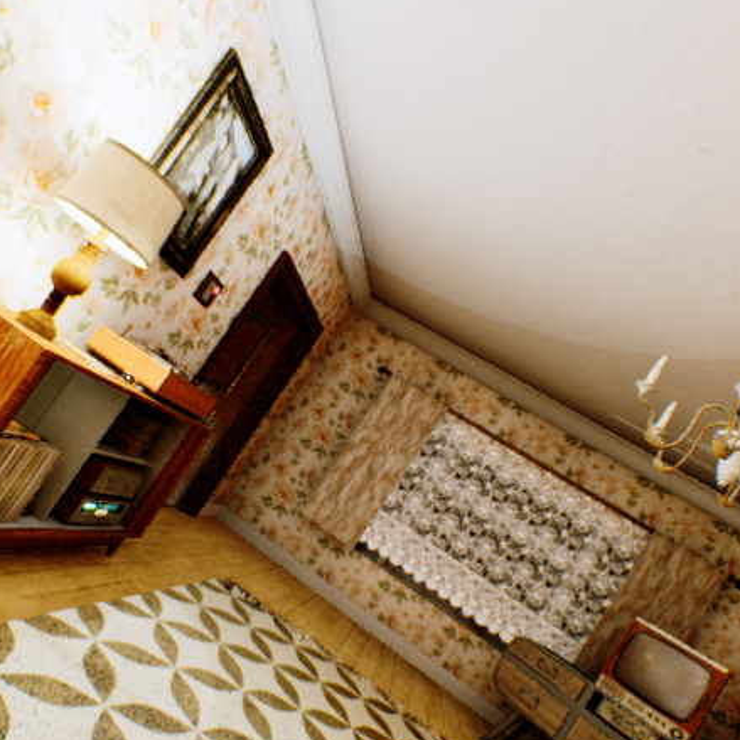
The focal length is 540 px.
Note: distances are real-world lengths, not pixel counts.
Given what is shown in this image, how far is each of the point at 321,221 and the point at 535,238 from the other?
5.94 feet

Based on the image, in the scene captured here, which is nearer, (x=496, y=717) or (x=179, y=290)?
(x=179, y=290)

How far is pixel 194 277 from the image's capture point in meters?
3.51

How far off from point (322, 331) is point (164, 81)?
347 cm

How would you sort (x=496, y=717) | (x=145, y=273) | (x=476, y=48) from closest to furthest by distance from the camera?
(x=476, y=48) → (x=145, y=273) → (x=496, y=717)

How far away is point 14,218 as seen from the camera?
221cm

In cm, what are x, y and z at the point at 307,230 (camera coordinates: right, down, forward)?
(-54, -113, 456)

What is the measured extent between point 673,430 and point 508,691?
2.73 m

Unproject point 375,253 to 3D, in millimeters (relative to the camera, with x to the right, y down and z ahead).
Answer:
(21, -1108, 5465)

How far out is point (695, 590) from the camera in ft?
17.6

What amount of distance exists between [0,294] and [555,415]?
5283 millimetres

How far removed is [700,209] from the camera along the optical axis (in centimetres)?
283

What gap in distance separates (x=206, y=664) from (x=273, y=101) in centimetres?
320

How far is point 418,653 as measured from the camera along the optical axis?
5458 millimetres

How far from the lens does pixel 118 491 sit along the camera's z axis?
2.80 metres

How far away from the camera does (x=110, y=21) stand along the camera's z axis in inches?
87.4

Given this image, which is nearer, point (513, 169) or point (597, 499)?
point (513, 169)

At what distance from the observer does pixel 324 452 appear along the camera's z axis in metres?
6.19

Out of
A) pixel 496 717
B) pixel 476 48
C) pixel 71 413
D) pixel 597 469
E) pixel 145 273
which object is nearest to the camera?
pixel 71 413

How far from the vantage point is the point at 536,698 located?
14.4 ft

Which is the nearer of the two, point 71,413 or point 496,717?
point 71,413

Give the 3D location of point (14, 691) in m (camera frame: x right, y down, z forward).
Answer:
(-1.13, 1.02, 1.52)

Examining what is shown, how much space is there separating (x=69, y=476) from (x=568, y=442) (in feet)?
16.6
